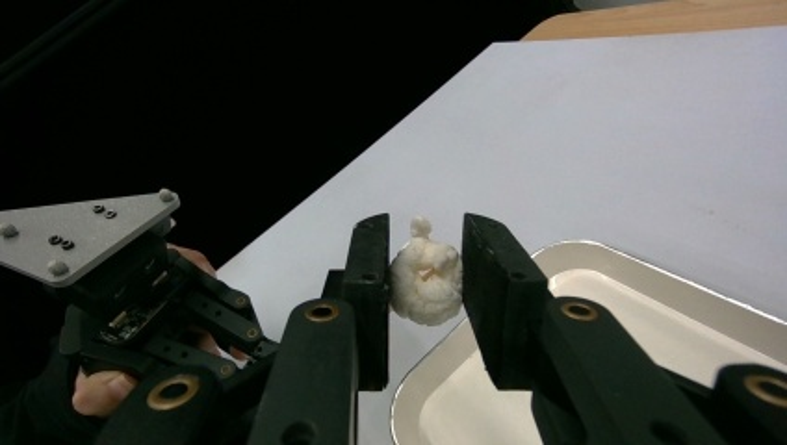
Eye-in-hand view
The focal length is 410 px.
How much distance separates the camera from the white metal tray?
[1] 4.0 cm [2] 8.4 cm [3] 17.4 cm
3
